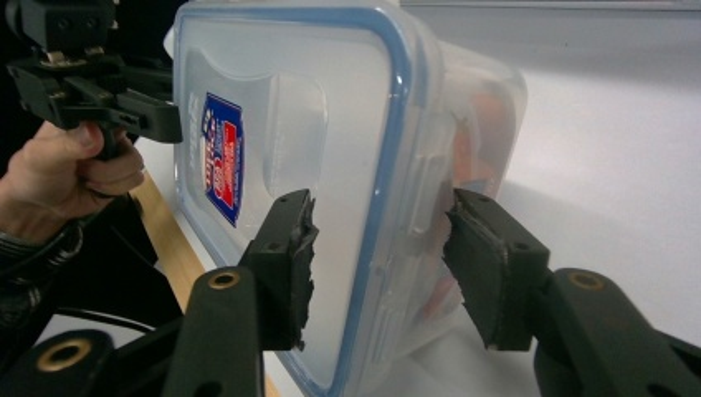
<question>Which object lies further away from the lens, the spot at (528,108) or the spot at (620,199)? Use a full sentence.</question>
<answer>Given the spot at (528,108) and the spot at (620,199), the farther one from the lens is the spot at (528,108).</answer>
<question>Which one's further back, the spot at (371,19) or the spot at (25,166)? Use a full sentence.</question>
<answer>Of the spot at (371,19) and the spot at (25,166), the one with the larger depth is the spot at (25,166).</answer>
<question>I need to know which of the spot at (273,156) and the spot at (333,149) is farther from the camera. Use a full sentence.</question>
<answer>From the camera's viewpoint, the farther of the spot at (273,156) and the spot at (333,149) is the spot at (273,156).</answer>
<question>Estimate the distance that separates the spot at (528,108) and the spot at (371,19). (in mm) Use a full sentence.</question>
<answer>The estimated distance from the spot at (371,19) to the spot at (528,108) is 129 millimeters.</answer>
